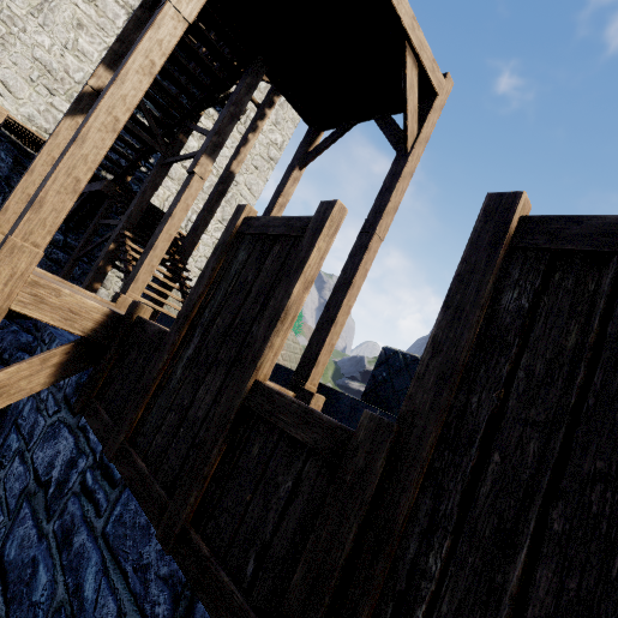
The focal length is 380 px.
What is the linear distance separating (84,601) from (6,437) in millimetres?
3150

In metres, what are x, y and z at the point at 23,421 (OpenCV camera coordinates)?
(-3.38, 1.33, 4.42)

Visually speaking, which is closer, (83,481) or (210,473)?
(210,473)

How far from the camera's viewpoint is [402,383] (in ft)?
19.4

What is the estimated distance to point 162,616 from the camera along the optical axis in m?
1.97

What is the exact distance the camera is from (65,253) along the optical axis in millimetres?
11583

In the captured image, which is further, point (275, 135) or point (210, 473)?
point (275, 135)

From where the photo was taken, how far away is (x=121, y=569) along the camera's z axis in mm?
2301

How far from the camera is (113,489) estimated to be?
2712 millimetres

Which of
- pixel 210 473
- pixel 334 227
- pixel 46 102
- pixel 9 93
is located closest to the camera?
pixel 210 473

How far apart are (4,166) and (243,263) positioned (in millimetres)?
11340

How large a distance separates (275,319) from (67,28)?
45.0 ft

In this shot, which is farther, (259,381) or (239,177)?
(239,177)

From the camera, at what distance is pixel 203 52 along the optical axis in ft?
36.5

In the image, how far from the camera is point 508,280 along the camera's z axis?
5.19 ft

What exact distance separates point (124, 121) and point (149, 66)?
576mm

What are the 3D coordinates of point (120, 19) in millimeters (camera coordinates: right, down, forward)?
(-5978, -9165, 11619)

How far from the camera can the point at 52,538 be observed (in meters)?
2.93

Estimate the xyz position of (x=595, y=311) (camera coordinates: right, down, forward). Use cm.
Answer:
(97, 1, 135)

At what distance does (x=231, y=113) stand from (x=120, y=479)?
6.63 m

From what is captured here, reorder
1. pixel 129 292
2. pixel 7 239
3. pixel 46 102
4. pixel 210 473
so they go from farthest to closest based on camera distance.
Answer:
pixel 46 102
pixel 129 292
pixel 7 239
pixel 210 473

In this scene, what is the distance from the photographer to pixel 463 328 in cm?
156

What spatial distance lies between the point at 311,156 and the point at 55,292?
6472 mm
